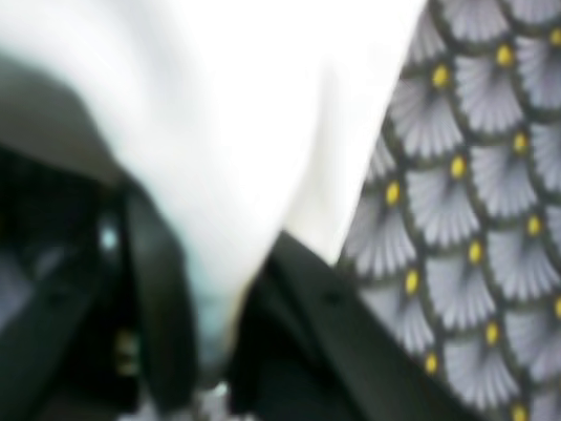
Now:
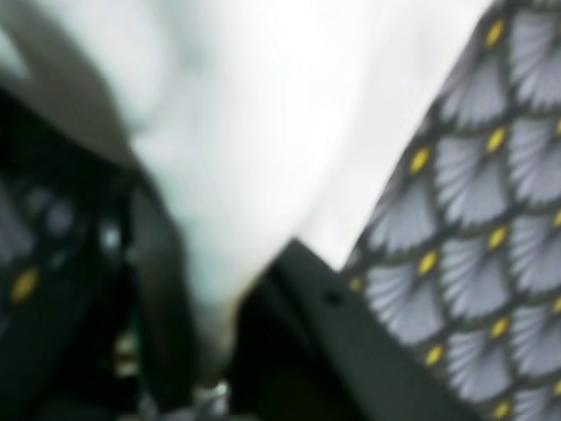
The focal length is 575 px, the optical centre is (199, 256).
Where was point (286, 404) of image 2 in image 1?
on the gripper
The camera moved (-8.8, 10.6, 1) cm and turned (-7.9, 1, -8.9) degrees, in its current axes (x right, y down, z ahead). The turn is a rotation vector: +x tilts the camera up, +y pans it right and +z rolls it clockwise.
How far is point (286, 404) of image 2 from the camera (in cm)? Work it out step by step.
In image 1: it moves with the camera, so can't triangulate
Depth by eye ≈ 8.6 cm
